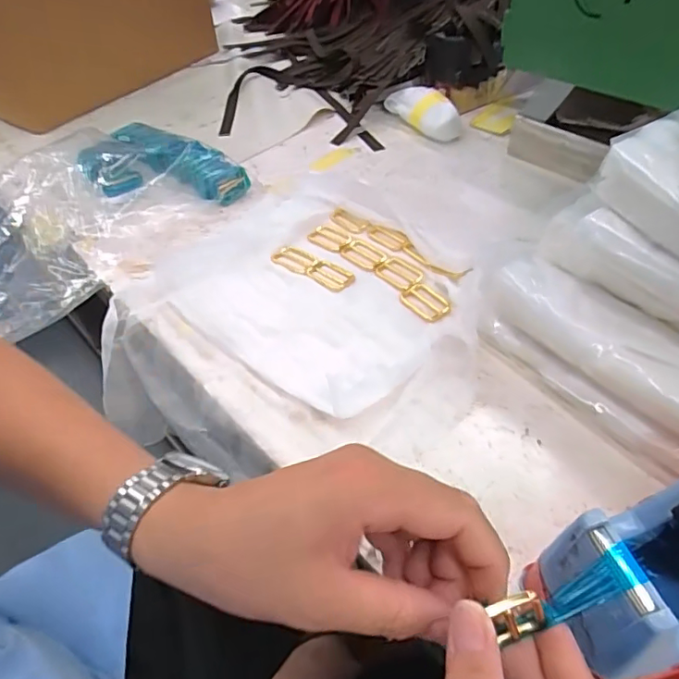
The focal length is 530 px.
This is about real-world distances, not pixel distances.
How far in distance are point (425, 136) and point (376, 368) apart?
40.0cm

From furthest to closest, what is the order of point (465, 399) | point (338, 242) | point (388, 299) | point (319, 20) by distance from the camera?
point (319, 20) > point (338, 242) > point (388, 299) > point (465, 399)

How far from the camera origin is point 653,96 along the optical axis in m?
0.389

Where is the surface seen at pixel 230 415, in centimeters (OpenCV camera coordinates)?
(-8.6, 6.0, 42.2)

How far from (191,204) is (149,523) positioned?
42.8 centimetres

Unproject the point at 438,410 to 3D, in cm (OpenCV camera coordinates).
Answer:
(7.6, 5.4, 40.8)

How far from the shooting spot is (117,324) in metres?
0.503

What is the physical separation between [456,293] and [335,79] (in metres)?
0.527

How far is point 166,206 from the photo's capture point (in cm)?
61.7

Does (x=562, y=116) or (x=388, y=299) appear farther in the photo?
(x=562, y=116)

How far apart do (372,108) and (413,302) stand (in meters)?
0.391

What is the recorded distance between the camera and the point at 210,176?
61.7cm

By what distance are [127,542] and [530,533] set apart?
0.243 meters

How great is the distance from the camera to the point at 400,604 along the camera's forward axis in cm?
23.5

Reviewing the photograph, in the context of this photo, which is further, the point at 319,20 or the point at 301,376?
the point at 319,20

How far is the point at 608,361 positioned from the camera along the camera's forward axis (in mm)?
367

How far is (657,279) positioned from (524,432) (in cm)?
13.7

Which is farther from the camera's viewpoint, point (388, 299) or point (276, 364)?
point (388, 299)

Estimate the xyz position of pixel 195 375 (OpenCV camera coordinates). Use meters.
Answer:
(-0.121, 0.030, 0.452)

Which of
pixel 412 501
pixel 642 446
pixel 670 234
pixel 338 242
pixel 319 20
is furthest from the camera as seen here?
pixel 319 20

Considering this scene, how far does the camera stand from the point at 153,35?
935mm

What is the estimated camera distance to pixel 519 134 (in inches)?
25.08

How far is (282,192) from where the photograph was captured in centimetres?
61.4
